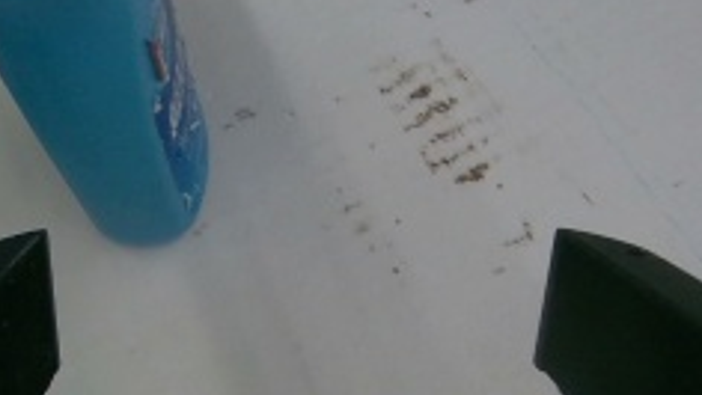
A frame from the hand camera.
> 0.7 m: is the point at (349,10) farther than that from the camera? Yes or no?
No
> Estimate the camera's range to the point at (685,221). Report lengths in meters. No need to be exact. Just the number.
0.29
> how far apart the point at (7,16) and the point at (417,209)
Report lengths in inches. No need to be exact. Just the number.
7
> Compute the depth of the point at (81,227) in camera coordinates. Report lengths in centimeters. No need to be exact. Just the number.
26
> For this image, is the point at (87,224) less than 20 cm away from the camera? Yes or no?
No
